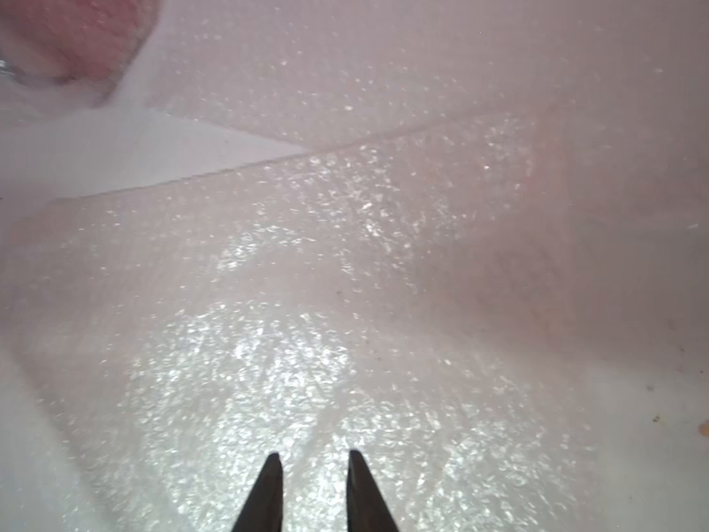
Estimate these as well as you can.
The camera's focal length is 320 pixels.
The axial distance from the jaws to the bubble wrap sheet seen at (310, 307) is 12 centimetres.
